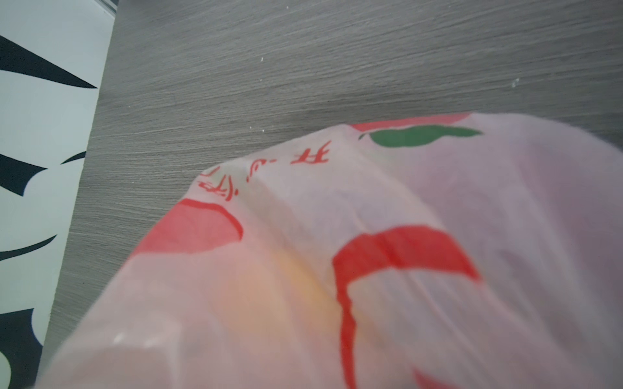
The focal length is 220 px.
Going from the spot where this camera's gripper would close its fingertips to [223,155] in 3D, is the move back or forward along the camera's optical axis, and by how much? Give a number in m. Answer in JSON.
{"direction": "forward", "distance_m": 0.126}

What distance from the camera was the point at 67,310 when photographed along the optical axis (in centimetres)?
28.0

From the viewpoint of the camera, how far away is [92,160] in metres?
0.314

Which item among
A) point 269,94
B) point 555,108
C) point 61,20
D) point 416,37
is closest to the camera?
point 555,108

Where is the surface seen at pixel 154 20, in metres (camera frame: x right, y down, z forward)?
(-0.212, -0.236, 0.314)

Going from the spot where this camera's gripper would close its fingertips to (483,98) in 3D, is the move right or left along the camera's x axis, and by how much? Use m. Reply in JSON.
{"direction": "right", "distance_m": 0.120}

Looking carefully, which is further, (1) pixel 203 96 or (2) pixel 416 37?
(1) pixel 203 96

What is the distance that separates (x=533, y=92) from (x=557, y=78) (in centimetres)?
1.3

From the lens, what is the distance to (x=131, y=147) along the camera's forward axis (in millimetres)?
283

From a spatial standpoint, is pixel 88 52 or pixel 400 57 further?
pixel 88 52

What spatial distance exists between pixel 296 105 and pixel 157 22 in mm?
275

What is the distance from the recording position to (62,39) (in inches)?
12.64

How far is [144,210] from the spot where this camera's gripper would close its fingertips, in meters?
0.244

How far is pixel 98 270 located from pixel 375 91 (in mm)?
362

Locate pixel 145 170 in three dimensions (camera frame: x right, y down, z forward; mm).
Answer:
(-190, -29, 264)

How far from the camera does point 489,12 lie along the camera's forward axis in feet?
0.500

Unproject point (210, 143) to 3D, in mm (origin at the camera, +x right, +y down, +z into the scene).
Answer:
(-98, -52, 231)

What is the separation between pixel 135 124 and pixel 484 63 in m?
0.371

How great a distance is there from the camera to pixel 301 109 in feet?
0.641

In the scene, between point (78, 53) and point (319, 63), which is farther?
point (78, 53)

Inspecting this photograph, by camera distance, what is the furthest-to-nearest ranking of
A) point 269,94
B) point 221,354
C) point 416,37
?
point 269,94
point 416,37
point 221,354

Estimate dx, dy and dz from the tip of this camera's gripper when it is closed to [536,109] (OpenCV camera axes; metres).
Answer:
(0.143, -0.100, 0.038)

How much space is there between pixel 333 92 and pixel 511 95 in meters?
0.119

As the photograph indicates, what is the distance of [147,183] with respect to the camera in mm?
258

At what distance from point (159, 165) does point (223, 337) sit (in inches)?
9.40

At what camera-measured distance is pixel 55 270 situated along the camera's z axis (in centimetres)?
31.9

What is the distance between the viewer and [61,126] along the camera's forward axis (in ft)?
1.069
